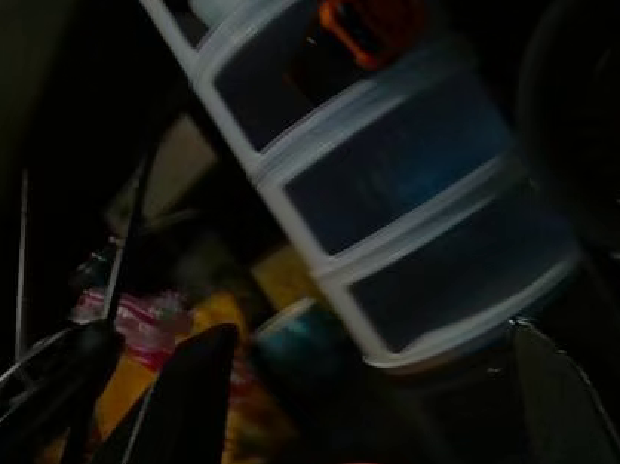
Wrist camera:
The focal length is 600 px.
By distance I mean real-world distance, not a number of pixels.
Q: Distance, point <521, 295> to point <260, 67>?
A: Approx. 286 mm.
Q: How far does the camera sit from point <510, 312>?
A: Approx. 472 mm.
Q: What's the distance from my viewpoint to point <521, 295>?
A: Approx. 475 mm.
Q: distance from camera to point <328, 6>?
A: Approx. 433 mm.
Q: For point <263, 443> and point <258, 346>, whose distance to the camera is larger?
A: Point <258, 346>.
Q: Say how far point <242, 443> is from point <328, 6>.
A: Approx. 360 mm.
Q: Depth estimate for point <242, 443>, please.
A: Approx. 508 mm.
